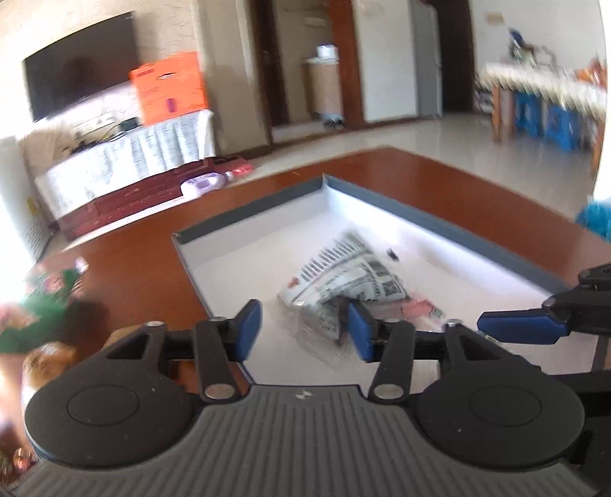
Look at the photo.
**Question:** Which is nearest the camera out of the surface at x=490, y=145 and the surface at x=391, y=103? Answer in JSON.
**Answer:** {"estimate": "surface at x=490, y=145"}

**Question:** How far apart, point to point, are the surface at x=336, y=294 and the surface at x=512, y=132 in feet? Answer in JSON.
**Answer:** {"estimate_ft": 11.1}

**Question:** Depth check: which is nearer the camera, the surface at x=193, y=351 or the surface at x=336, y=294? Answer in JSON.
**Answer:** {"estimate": "surface at x=193, y=351"}

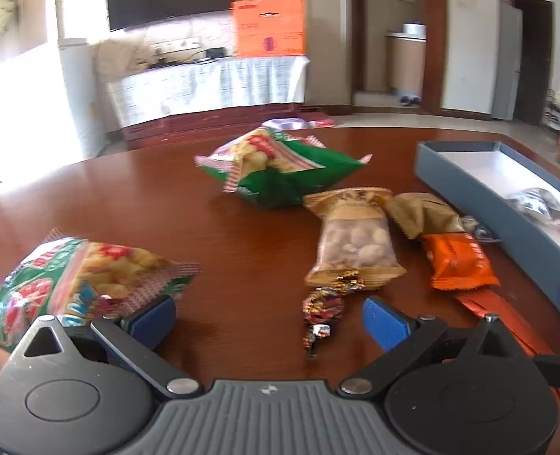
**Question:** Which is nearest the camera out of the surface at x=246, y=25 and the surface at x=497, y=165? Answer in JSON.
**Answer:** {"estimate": "surface at x=497, y=165"}

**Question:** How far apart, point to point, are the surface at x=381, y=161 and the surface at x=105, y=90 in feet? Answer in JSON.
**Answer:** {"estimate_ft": 7.2}

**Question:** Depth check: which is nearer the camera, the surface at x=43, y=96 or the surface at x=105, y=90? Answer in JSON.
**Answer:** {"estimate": "surface at x=43, y=96"}

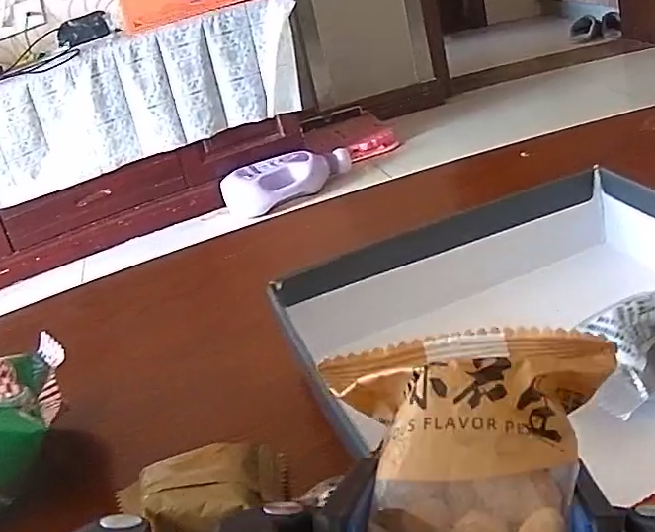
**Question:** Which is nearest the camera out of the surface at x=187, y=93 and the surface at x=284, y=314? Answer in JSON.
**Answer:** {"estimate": "surface at x=284, y=314"}

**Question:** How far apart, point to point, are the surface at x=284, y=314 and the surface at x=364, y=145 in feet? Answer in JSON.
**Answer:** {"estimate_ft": 5.7}

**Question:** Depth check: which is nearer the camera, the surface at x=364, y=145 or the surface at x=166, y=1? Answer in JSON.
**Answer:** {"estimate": "surface at x=166, y=1"}

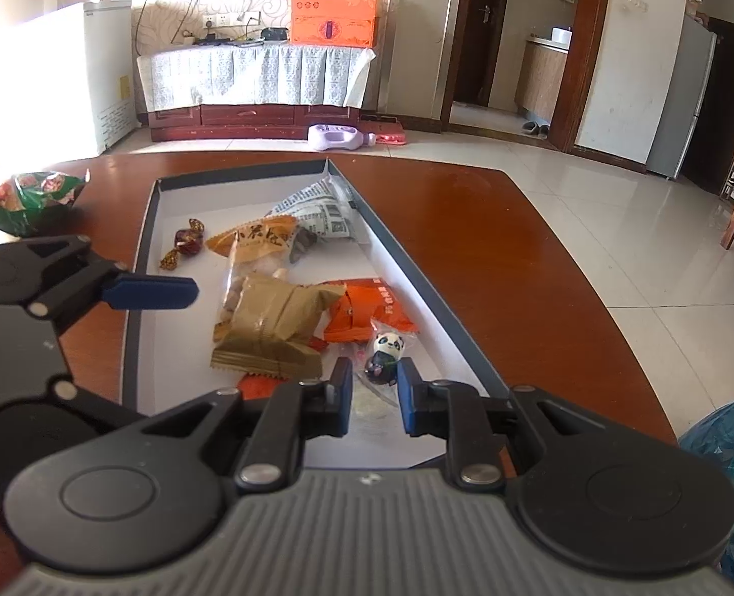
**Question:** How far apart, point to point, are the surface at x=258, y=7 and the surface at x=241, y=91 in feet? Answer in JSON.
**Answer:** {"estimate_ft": 2.1}

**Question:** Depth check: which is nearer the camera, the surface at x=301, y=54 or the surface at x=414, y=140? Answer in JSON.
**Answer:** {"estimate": "surface at x=301, y=54"}

